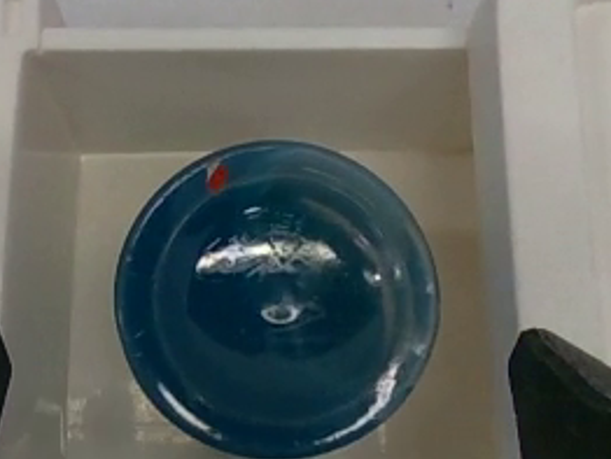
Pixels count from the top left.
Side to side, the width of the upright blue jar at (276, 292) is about 63 mm.
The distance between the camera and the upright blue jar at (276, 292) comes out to 179 mm.
